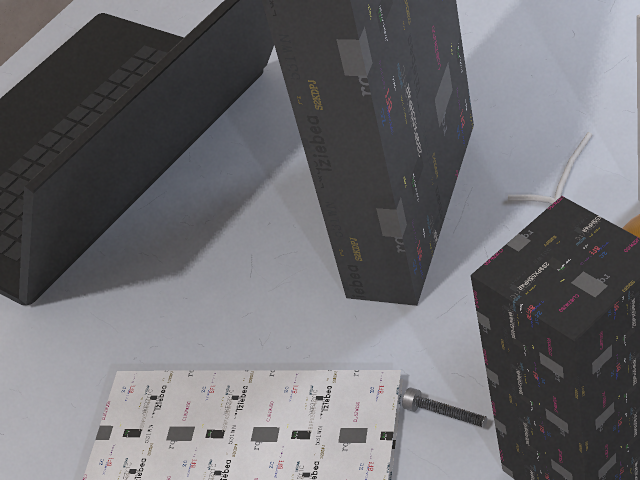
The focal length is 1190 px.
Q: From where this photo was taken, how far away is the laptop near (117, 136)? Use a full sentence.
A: The distance between the lens and the laptop near (117, 136) is 840mm.
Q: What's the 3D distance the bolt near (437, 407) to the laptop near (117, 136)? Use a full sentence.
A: In the real scene, the bolt near (437, 407) and the laptop near (117, 136) are separated by 293mm, point to point.
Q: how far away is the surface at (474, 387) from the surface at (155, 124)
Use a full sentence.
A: The surface at (474, 387) lies at a distance from the surface at (155, 124) of about 313mm.
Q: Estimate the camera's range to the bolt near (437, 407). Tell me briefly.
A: Measured from the camera, the bolt near (437, 407) is 789mm away.
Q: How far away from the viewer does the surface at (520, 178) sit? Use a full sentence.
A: Relative to the camera, the surface at (520, 178) sits at a depth of 934mm.
